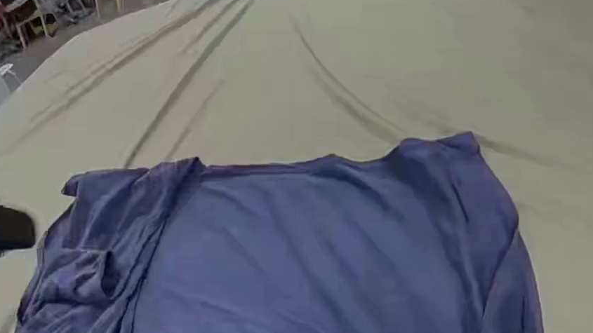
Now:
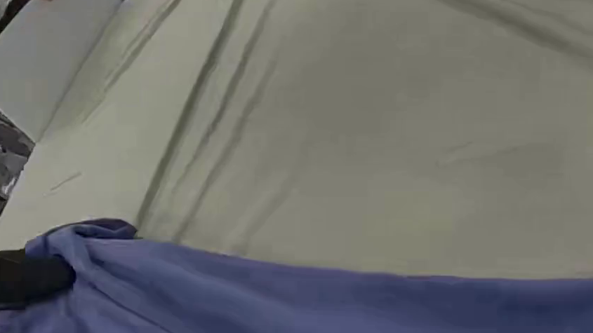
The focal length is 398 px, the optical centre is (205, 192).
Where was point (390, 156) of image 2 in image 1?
[301, 239]
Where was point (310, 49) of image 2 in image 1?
[246, 140]
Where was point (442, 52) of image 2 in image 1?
[355, 166]
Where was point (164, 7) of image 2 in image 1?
[110, 63]
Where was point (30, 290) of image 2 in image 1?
moved
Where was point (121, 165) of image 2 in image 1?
[49, 201]
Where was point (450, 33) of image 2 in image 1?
[364, 152]
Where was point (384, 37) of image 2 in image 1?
[310, 144]
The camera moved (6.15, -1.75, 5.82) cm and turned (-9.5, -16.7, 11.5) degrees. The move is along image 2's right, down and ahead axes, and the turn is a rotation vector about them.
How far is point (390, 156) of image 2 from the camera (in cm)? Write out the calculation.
Match in image 1: (301, 239)
Lens distortion: too large to triangulate
Depth ≈ 28.6 cm
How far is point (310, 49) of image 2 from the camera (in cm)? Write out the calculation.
Match in image 1: (246, 140)
Lens distortion: too large to triangulate
Depth ≈ 43.0 cm
